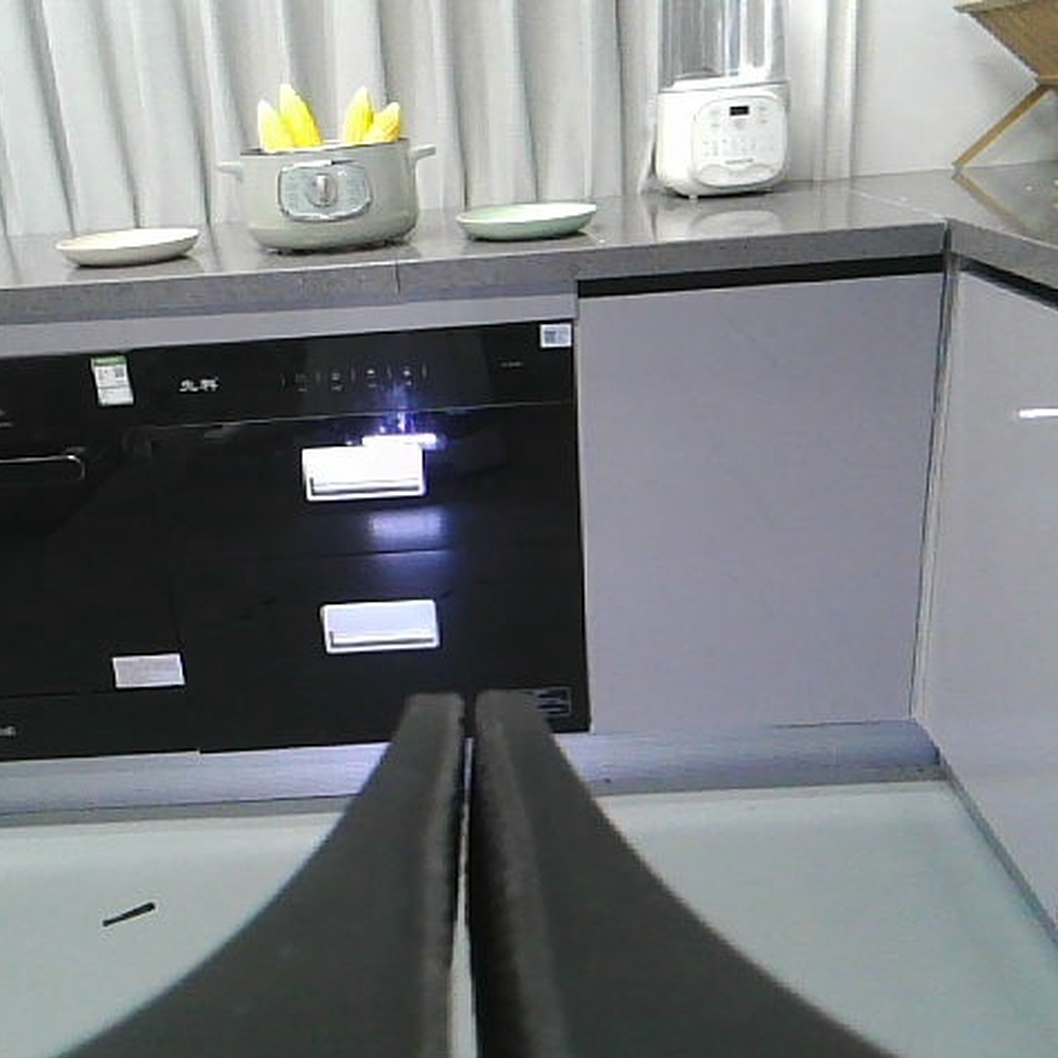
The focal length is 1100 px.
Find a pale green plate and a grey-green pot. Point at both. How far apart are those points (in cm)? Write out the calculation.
Pale green plate: pixel (527, 218), depth ≈ 153.8 cm
Grey-green pot: pixel (327, 203), depth ≈ 155.8 cm
Difference in the image plane ≈ 28.3 cm
Depth difference = 155.8 - 153.8 = 2.0 cm
Straight-line distance = sqrt(difference in the image plane^2 + depth difference^2) = sqrt(28.3^2 + 2.0^2) = 28.4 cm
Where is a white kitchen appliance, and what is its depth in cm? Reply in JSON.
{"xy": [721, 112], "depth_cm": 171.0}
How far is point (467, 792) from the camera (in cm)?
9.8
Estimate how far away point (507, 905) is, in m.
0.082
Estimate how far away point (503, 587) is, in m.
1.558
